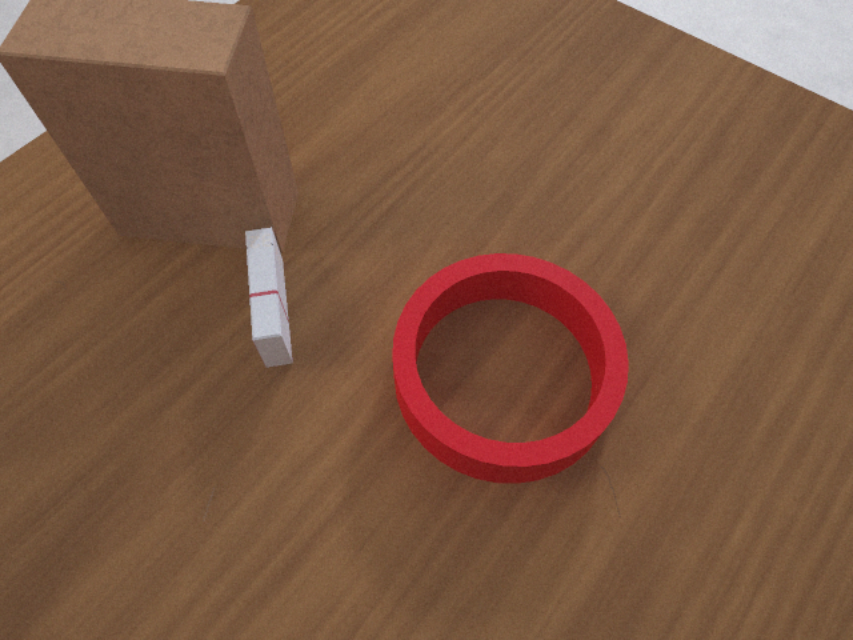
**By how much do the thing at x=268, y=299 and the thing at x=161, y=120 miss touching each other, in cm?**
0.4

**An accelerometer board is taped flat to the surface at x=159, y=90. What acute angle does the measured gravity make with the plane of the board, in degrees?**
0

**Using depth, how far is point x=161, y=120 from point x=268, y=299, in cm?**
7.7

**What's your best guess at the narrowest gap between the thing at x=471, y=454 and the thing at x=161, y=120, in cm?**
7.3

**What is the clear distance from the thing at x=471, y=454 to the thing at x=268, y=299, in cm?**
4.4

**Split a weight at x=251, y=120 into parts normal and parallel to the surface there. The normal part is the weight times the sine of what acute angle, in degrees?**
0

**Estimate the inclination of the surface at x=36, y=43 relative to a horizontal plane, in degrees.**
0

